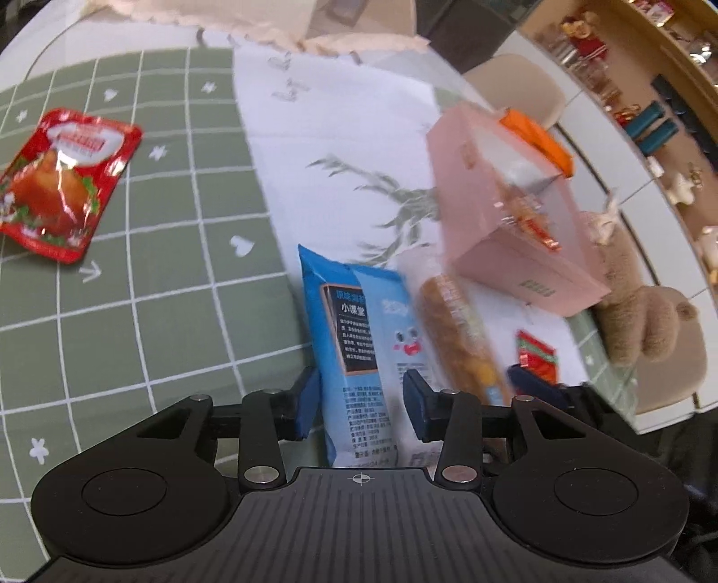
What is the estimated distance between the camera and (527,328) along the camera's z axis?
0.296 metres

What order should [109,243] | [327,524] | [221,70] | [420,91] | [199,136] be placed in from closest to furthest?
[327,524] < [109,243] < [199,136] < [221,70] < [420,91]

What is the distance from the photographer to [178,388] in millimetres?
150

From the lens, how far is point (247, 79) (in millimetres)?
273

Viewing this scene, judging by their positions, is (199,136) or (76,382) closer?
(76,382)

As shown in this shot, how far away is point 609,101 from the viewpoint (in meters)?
0.911

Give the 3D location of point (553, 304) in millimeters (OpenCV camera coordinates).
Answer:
(207, 9, 316)

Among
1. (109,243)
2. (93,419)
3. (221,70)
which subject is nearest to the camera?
(93,419)

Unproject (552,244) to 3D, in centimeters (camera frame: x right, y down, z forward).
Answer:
(20.2, -5.5, 30.8)

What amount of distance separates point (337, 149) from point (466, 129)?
12.8 cm

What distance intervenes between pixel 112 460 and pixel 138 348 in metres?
0.112

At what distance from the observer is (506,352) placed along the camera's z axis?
26.7cm

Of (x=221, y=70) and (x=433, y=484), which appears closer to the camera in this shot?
(x=433, y=484)

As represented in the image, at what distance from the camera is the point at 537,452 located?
62mm

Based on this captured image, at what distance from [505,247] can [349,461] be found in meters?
0.191

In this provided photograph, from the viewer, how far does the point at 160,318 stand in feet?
0.526

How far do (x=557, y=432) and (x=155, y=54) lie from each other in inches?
15.95

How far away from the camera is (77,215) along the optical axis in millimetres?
148

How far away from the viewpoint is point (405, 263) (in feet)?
0.814

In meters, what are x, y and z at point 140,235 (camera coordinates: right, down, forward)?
(-0.134, -0.038, 0.173)

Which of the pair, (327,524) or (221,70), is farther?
(221,70)

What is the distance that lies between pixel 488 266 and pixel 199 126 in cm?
26.7

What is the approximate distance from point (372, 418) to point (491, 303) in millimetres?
177
